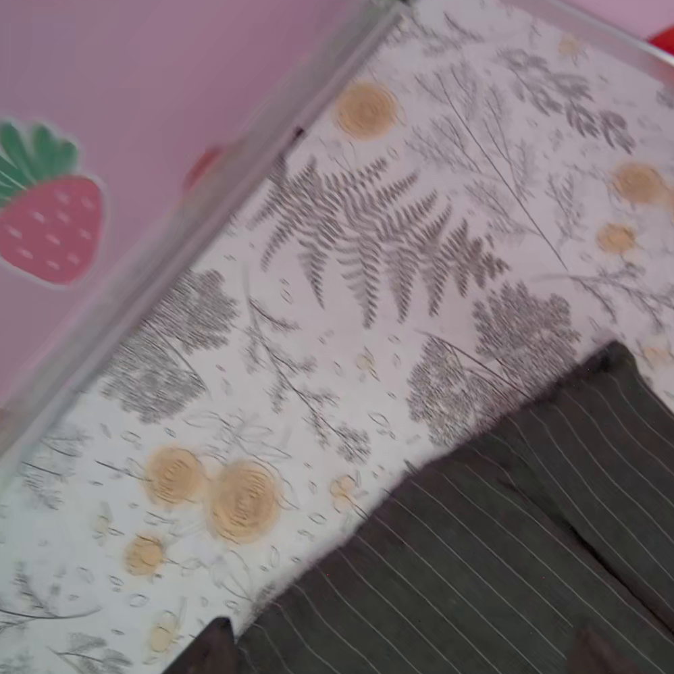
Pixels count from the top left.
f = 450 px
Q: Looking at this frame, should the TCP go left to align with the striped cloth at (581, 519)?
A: no
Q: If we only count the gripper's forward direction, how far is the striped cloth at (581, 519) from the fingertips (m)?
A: In the gripper's forward direction, the gap from the tips to the striped cloth at (581, 519) measures 0.110 meters.
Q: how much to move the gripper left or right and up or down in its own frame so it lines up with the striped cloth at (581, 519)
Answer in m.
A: Aligning the claw with the striped cloth at (581, 519) in the gripper's frame takes 0.091 meters to the right and 0.070 meters down.
